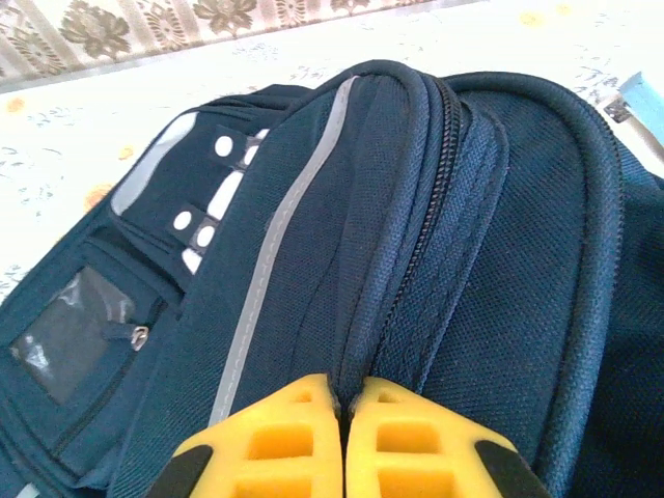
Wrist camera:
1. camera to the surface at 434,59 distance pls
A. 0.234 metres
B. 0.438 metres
B.
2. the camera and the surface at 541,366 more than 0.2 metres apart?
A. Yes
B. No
B.
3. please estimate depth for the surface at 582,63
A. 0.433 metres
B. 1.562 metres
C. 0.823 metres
A.
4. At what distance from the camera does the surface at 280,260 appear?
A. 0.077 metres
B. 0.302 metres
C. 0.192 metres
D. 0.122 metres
D.
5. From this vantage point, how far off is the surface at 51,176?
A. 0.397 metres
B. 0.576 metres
A.
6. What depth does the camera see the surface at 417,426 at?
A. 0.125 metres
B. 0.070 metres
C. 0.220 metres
B.
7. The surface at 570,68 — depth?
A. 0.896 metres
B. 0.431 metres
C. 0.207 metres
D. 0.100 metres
B.
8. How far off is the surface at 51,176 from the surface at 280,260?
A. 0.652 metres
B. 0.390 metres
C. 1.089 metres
B.
